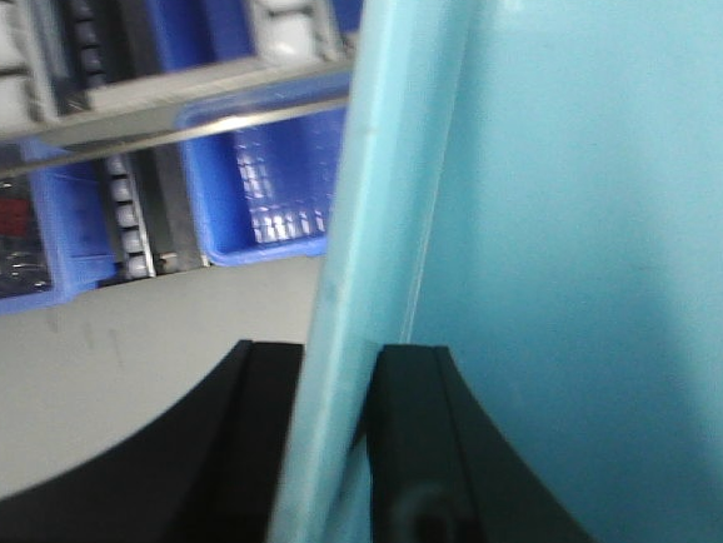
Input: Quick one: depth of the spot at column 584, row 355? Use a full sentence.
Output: Looking through the camera, the spot at column 584, row 355 is about 18.1 cm away.
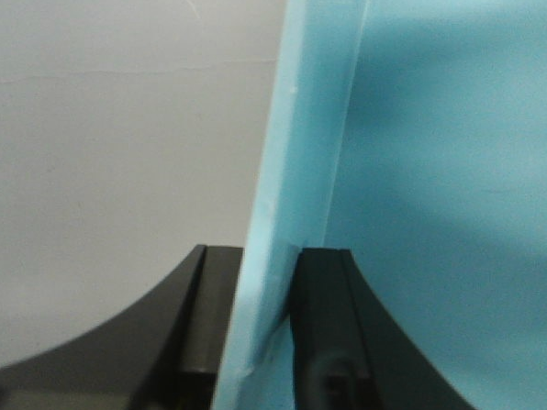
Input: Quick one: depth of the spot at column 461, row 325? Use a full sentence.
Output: Looking through the camera, the spot at column 461, row 325 is about 16.8 cm away.
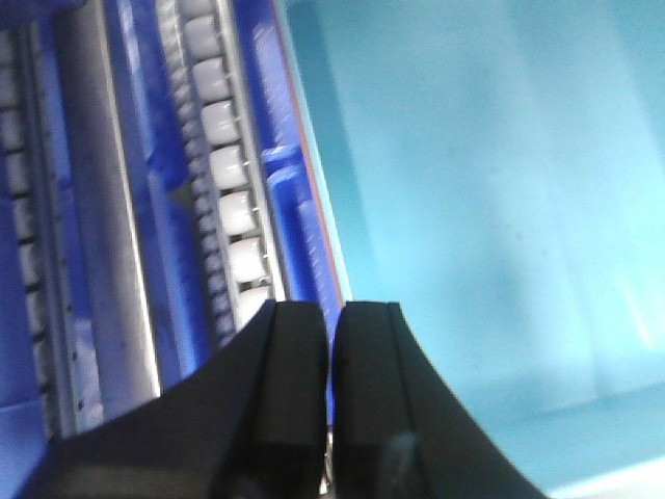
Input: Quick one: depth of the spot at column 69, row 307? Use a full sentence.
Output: Looking through the camera, the spot at column 69, row 307 is about 34.7 cm away.
